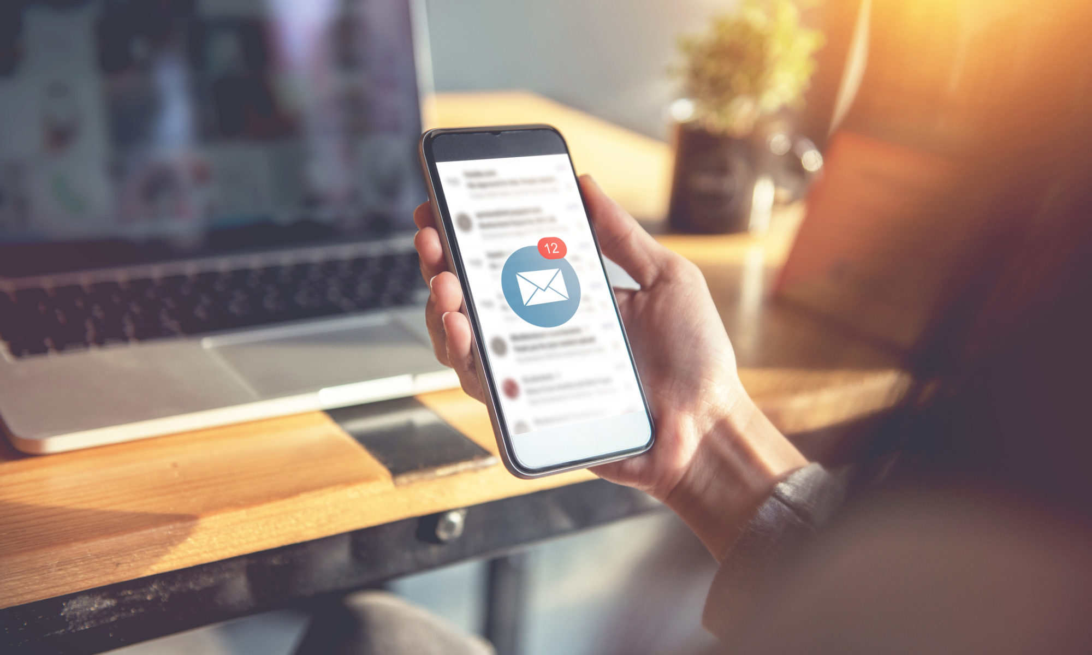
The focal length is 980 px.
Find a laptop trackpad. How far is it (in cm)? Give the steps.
Location: (323, 355)
Opposite edges: (205, 346), (430, 348)
Size in the image = √((430 − 205)² + (348 − 346)²) = 225 px
Actual size ≈ 11.0 cm
Distance from the camera = focal length × actual size ÷ size in the image = 980 × 11.0 ÷ 225 = 47.9 cm
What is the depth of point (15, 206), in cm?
55.6
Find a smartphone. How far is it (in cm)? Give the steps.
Location: (535, 298)
Opposite edges: (479, 127), (591, 465)
Size in the image = √((591 − 479)² + (465 − 127)²) = 356 px
Actual size ≈ 14.6 cm
Distance from the camera = focal length × actual size ÷ size in the image = 980 × 14.6 ÷ 356 = 40.2 cm
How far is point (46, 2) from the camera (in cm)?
54.8
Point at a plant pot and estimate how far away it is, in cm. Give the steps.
Location: (711, 181)
Opposite edges: (708, 132), (712, 232)
Size in the image = √((712 − 708)² + (232 − 132)²) = 100 px
Actual size ≈ 7.1 cm
Distance from the camera = focal length × actual size ÷ size in the image = 980 × 7.1 ÷ 100 = 69.6 cm
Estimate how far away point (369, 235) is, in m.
0.641
